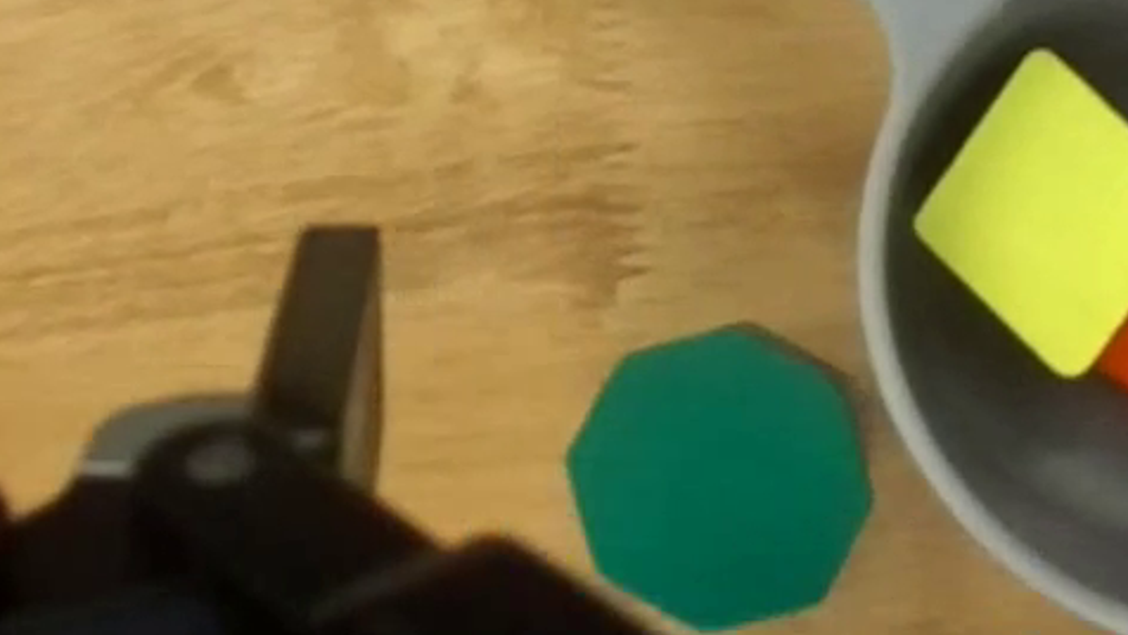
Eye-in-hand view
**Question:** I'm curious how wide the green block near [714, 463] is. Answer in centimetres. Leave out the unit.
**Answer:** 3.7

**Question:** Calculate the distance from the green block near [714, 463] to the yellow block near [1062, 207]. Answer in centimetres. Leave out the unit.
**Answer:** 5.5

**Question:** Compute the depth of the yellow block near [1062, 207] in camera coordinates. Answer in centimetres. Leave out the unit.
**Answer:** 21.8

